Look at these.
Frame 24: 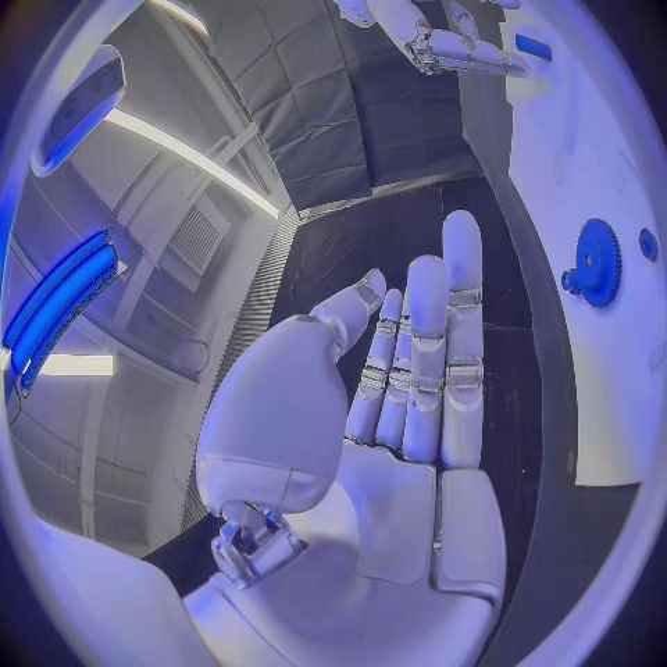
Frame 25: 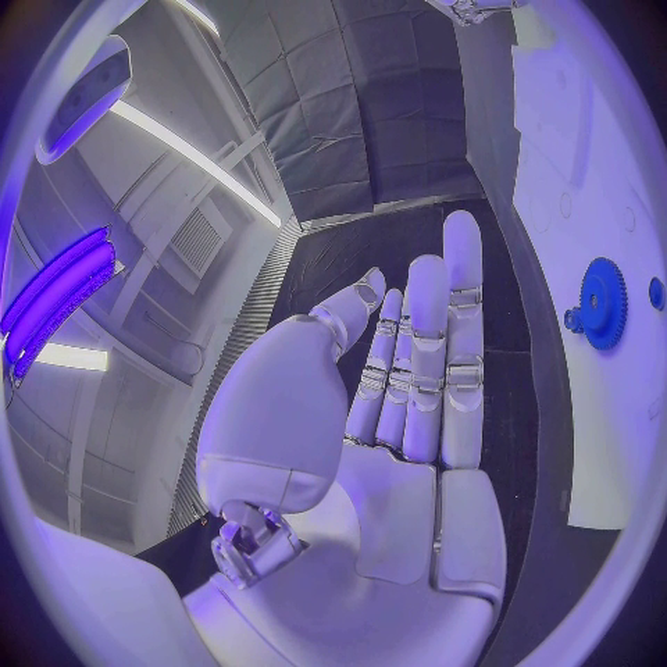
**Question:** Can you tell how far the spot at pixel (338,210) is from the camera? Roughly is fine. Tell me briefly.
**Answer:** Looks like 1192 mm.

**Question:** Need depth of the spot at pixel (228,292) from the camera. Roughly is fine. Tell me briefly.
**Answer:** Around 1486 mm.

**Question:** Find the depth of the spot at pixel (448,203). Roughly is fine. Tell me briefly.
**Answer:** Around 902 mm.

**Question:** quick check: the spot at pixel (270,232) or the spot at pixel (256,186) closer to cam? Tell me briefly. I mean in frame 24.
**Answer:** The spot at pixel (270,232) is closer.

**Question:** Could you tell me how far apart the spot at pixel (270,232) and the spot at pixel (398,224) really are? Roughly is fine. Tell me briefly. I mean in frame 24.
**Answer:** ~1208 mm

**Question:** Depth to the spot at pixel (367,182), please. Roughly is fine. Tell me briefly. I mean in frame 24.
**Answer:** It's about 1030 mm away.

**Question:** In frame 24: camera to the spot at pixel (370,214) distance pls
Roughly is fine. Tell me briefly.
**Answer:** Close to 1032 mm.

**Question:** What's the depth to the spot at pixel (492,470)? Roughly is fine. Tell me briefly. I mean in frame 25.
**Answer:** I'd estimate 453 mm.

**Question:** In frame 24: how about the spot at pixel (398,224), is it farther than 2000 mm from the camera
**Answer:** Nope

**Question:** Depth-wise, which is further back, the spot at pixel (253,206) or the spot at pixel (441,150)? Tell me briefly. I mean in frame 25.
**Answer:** I think the spot at pixel (253,206).

